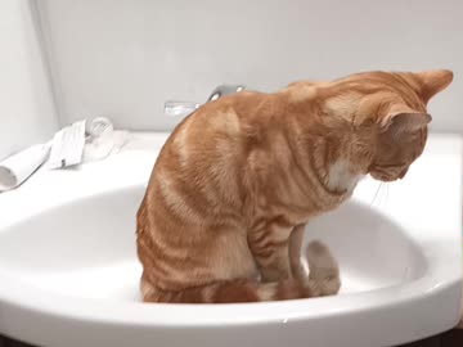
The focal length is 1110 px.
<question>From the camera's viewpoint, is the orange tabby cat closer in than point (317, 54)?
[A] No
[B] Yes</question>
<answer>[B] Yes</answer>
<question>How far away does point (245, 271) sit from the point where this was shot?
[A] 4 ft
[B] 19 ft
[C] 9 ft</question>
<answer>[A] 4 ft</answer>
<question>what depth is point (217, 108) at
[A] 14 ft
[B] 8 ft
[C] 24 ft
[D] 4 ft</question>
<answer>[D] 4 ft</answer>
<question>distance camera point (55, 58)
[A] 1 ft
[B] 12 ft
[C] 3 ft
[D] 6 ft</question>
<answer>[D] 6 ft</answer>
